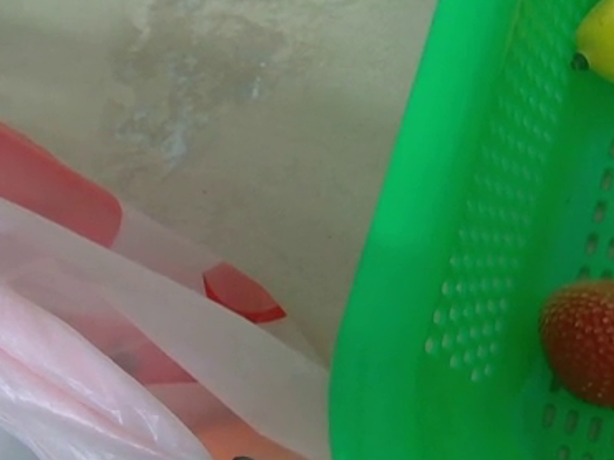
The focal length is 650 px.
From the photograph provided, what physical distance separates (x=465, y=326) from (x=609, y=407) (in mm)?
53

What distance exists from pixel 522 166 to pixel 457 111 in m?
0.056

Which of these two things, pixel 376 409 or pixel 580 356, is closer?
pixel 376 409

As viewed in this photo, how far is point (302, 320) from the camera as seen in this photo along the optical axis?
25.3 centimetres

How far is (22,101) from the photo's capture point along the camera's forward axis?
32.6 cm

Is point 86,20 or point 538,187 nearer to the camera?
point 538,187

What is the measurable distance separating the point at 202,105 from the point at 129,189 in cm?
5.0

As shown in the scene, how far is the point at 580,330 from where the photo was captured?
0.191 m

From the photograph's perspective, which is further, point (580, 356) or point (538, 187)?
point (538, 187)

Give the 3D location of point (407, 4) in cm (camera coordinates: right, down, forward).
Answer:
(4.0, -9.3, 28.3)

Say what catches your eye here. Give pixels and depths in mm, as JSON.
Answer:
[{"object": "small red bumpy fruit", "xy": [613, 343], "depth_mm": 186}]

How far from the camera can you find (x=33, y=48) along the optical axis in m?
0.334

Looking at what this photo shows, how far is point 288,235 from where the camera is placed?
0.870 ft

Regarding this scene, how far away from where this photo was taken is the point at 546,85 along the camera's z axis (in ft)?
0.709

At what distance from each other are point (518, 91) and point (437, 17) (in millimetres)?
39

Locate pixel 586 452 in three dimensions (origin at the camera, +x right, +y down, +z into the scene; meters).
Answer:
(0.086, 0.070, 0.212)

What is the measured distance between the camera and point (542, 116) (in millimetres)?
218

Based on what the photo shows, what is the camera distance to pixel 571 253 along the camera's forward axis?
0.230 metres
